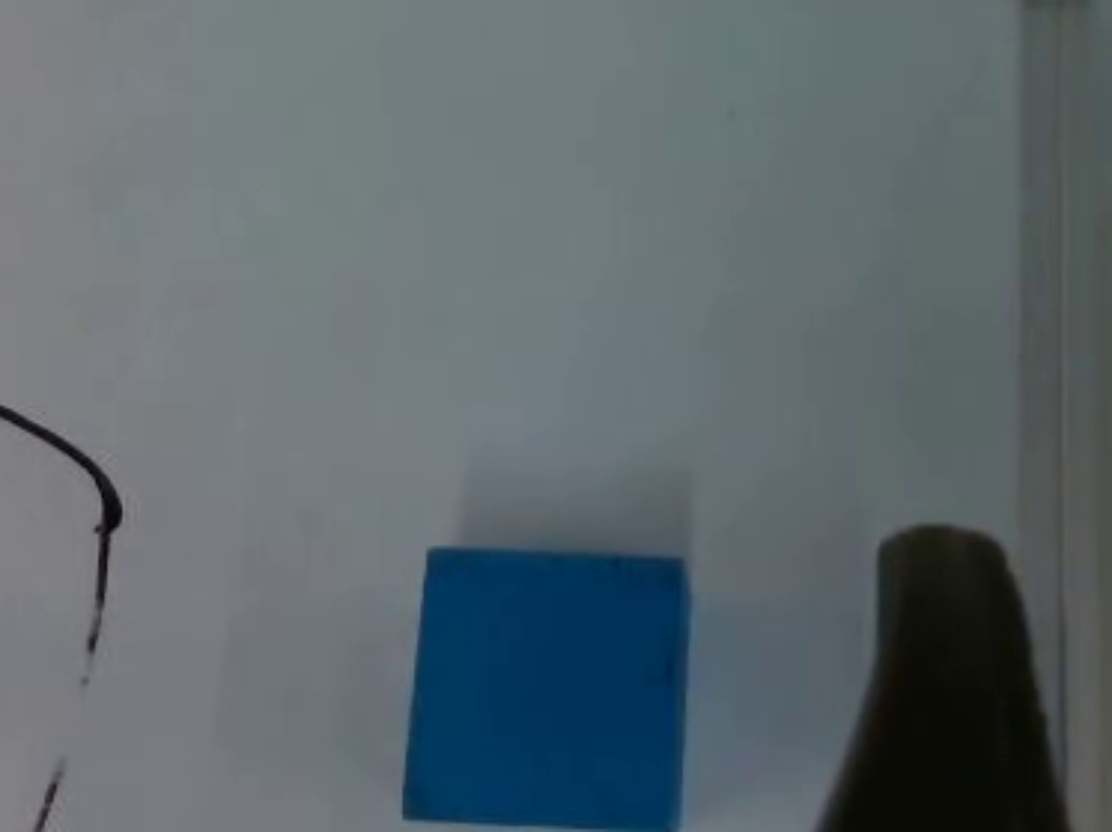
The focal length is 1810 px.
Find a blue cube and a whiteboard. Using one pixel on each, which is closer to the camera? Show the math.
Blue cube: pixel (550, 666), depth ≈ 34.4 cm
Whiteboard: pixel (386, 249), depth ≈ 42.8 cm
Compare the depths: 34.4 < 42.8
Answer: blue cube
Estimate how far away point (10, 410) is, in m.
0.416
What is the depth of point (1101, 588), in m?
0.397
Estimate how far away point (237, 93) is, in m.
0.444
